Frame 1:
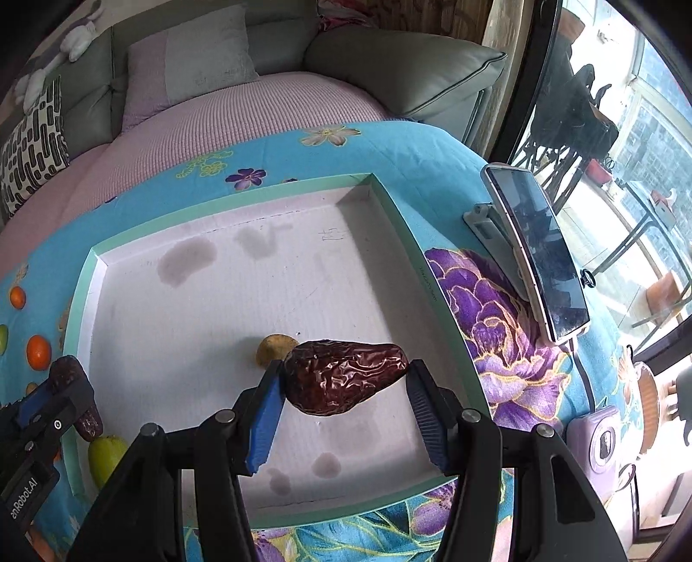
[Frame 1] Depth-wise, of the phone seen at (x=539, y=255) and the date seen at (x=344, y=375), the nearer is the date.
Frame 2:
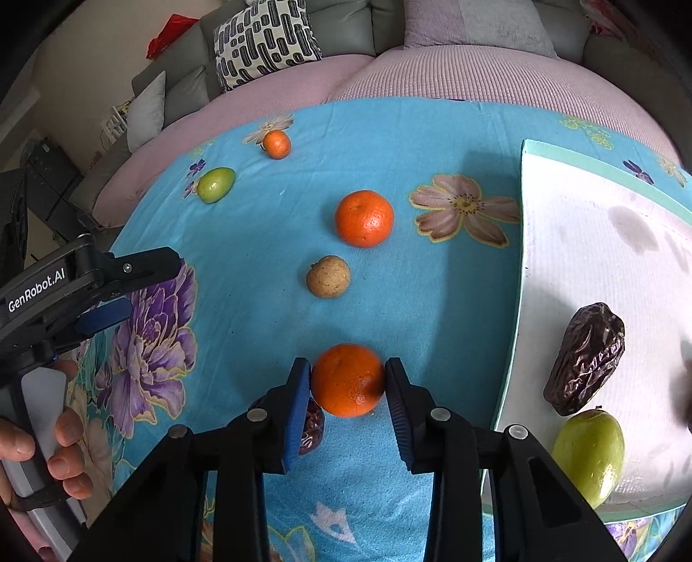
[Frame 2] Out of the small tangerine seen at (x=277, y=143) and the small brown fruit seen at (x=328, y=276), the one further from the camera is the small tangerine.
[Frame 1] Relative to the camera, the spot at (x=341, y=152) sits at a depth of 290 millimeters.
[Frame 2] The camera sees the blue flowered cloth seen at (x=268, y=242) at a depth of 208 millimeters.
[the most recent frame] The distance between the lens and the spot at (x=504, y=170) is 174 millimeters.
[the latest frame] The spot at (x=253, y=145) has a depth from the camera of 317 millimeters.
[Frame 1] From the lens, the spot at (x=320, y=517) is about 97 millimeters away.
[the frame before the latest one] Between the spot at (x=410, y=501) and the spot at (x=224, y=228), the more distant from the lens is the spot at (x=224, y=228).
